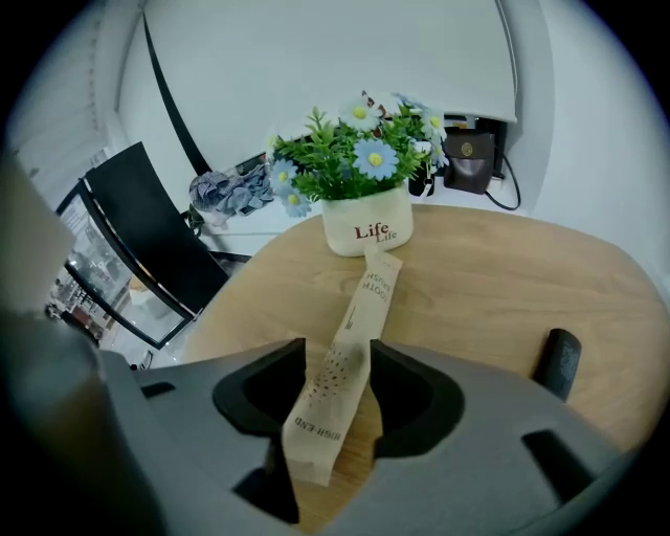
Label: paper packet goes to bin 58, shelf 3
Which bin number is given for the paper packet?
Bin 58

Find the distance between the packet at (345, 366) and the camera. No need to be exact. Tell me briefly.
4 in, roughly.

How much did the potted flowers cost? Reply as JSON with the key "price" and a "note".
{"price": null, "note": "I can't tell the price from the photo"}

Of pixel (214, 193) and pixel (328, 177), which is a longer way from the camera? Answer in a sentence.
Pixel (214, 193) is further away.

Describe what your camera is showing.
My gripper is over a wooden table with a long paper packet, a white pot of blue and white flowers and a dark elongated object, with a black chair and a brown pouch in the background.

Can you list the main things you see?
Flower pot, paper packet, black object, table, chair, brown pouch

